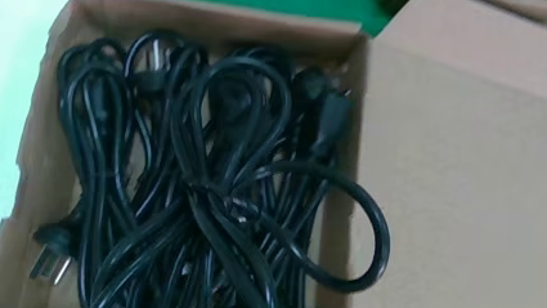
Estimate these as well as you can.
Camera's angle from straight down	15 degrees
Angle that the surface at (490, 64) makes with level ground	29 degrees
